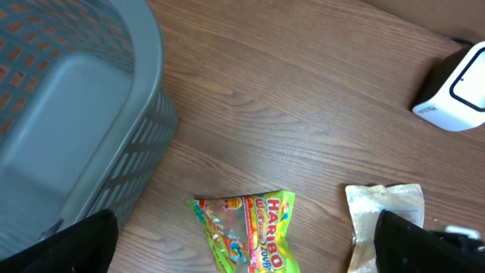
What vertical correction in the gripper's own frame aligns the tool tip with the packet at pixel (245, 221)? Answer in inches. down 8.5in
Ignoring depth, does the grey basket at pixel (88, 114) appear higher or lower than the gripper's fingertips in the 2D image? higher
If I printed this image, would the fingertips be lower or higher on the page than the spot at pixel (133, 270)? higher
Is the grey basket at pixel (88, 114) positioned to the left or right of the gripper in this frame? left
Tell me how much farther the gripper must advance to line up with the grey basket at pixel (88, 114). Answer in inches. 13.2in
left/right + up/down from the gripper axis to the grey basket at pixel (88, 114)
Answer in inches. left 10.9in; down 3.2in
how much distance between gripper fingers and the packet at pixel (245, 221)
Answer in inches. 12.2in
